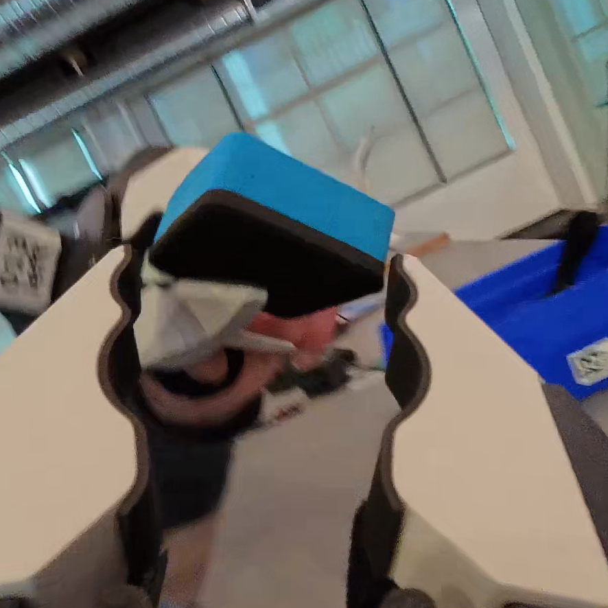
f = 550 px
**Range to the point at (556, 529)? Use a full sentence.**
Seen from the camera, the point at (556, 529) lies at a depth of 7.0 cm.

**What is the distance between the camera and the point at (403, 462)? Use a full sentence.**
From the lens, the point at (403, 462) is about 7.7 cm away.

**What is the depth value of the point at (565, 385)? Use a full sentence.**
In camera coordinates, the point at (565, 385) has a depth of 51.3 cm.

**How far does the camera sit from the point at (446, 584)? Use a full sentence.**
The point at (446, 584) has a depth from the camera of 6.8 cm.

